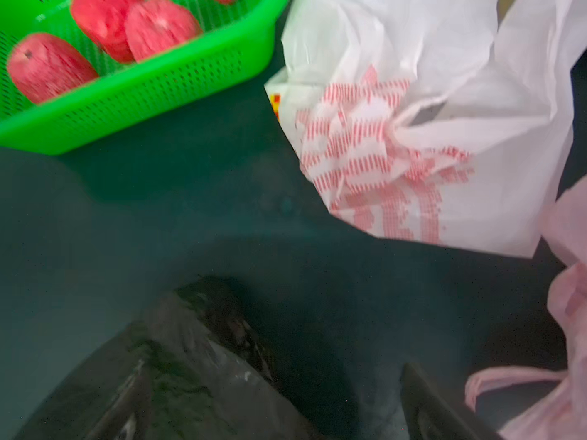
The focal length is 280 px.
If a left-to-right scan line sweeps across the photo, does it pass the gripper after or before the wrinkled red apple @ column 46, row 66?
after
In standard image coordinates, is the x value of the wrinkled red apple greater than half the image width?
no
